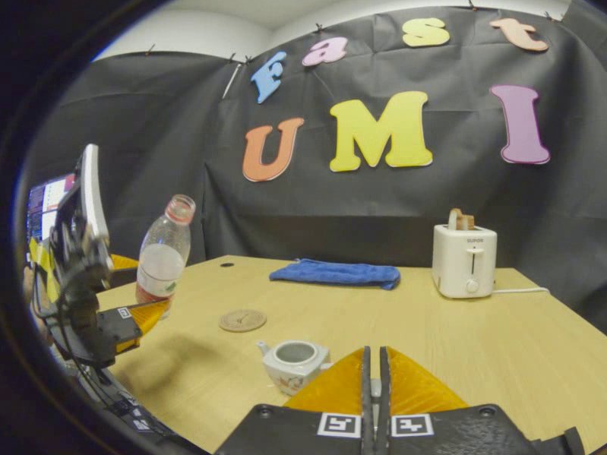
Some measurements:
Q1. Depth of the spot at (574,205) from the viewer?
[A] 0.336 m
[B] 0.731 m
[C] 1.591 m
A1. [A] 0.336 m

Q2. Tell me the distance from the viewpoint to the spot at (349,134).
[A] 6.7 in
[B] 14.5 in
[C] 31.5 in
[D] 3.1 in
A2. [C] 31.5 in

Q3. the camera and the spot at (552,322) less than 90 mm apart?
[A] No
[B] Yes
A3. [A] No

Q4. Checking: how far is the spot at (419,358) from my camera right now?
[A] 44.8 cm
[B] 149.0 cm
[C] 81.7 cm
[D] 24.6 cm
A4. [D] 24.6 cm

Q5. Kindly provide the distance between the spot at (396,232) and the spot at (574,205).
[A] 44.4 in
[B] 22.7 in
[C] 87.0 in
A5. [B] 22.7 in

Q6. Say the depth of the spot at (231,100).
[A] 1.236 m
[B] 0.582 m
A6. [A] 1.236 m

